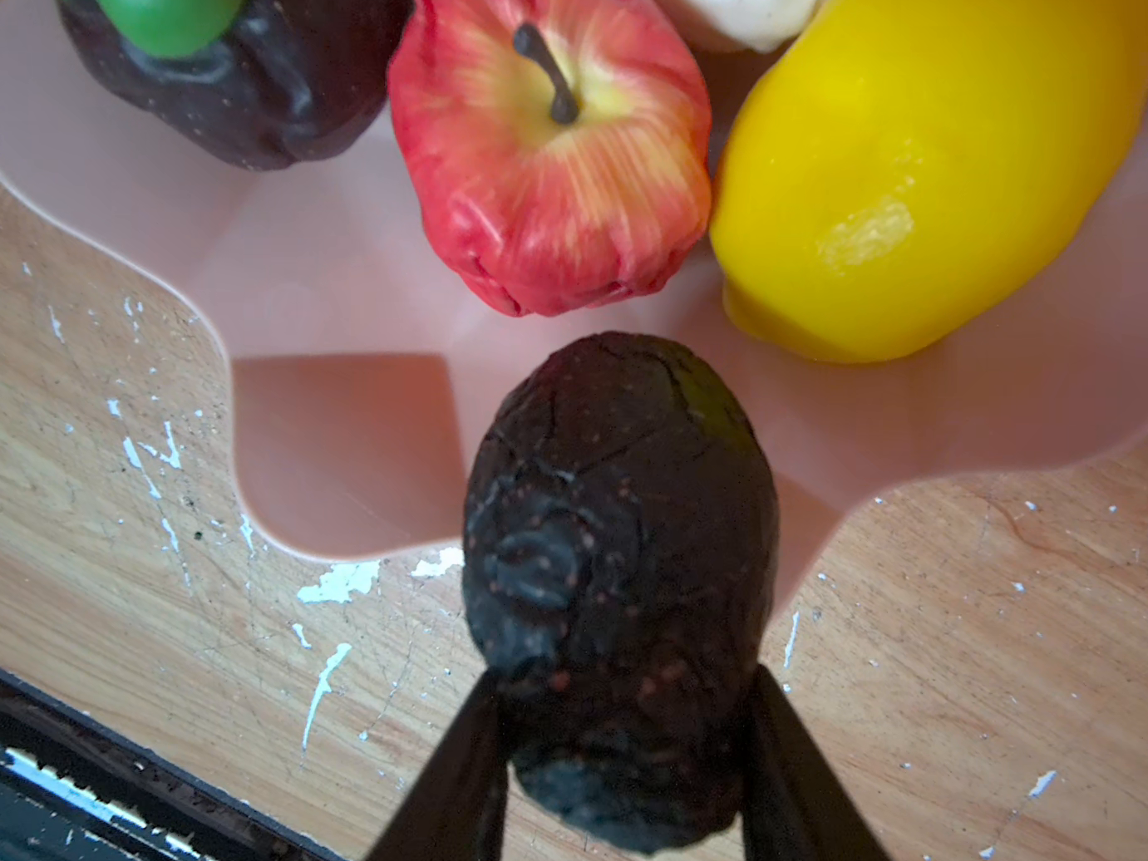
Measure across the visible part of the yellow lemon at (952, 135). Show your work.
Real size ≈ 5.8 cm
Opposite edges: (815, 18), (1073, 238)
Apparent size = √((1073 - 815)² + (238 - 18)²) = 339 px
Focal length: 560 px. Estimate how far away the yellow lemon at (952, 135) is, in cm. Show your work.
Distance = focal length × real size / apparent size = 560 × 5.8 / 339 = 9.6 cm
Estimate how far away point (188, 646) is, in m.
0.217
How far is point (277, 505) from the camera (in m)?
0.124
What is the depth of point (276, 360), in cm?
13.8
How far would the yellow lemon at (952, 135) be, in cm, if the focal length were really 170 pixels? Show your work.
Distance = focal length × real size / apparent size = 170 × 5.8 / 339 = 2.9 cm
